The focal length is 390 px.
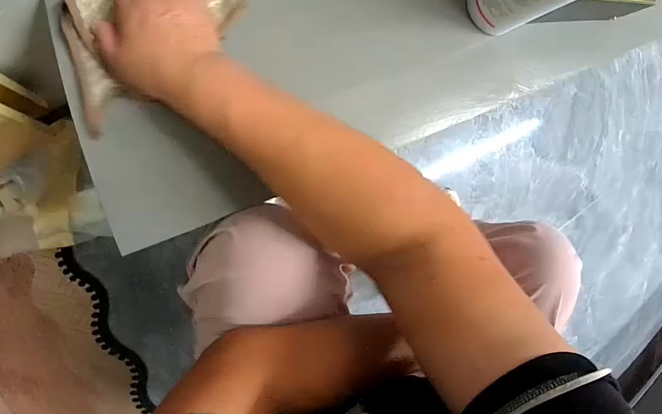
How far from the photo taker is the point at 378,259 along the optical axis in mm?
282

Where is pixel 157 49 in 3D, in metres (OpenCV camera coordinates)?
(-0.129, -0.118, 0.256)

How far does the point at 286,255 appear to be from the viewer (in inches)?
11.77

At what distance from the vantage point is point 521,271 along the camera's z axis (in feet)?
1.267

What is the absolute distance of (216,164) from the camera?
0.322 meters

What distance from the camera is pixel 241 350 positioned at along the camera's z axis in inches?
10.03

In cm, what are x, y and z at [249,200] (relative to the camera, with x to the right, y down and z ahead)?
(-6.9, -0.6, 33.1)

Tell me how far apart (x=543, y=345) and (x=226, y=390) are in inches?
8.00

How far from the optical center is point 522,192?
0.982 m

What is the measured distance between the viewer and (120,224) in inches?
12.24

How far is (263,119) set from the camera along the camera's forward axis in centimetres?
26.7

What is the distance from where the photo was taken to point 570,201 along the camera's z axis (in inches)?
42.19

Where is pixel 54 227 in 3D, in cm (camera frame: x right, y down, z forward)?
(-50.3, 4.9, 59.0)
